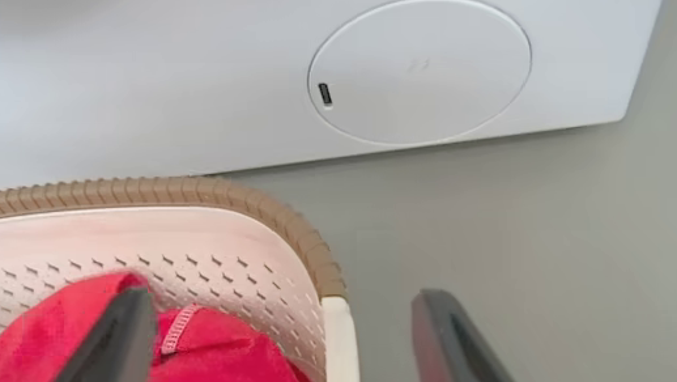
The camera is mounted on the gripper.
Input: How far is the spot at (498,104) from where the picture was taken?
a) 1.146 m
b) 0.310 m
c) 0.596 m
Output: b
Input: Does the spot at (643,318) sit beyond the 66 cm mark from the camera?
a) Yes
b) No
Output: b
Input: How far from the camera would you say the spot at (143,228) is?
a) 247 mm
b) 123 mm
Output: a
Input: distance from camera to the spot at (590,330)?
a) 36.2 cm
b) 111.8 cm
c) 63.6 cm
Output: a
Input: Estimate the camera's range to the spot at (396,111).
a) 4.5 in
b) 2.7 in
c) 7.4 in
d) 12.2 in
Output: d
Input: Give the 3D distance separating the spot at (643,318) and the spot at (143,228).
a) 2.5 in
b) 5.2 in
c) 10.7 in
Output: c
